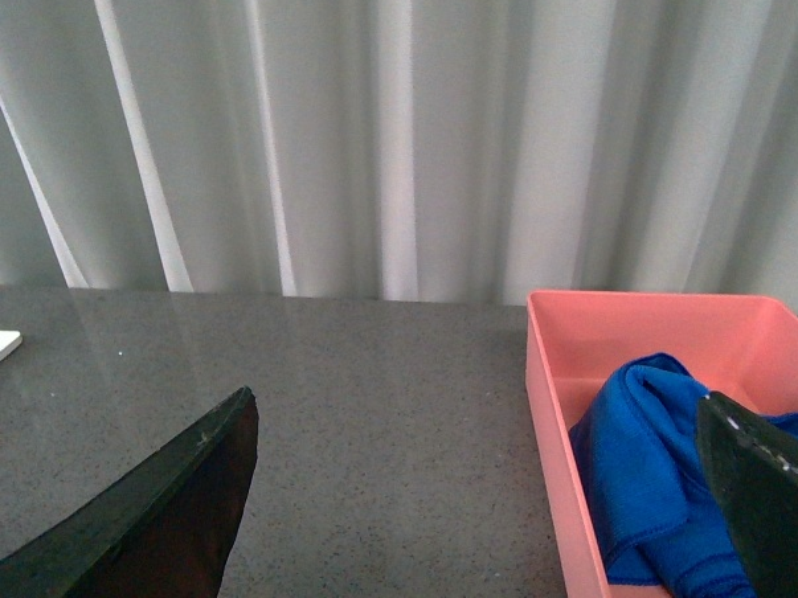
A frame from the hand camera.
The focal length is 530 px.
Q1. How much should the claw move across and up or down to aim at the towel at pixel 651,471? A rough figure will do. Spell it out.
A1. right by one hundred forty-six millimetres and down by two hundred seventeen millimetres

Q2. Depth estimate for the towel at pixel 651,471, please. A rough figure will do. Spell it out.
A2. three hundred fifty-six millimetres

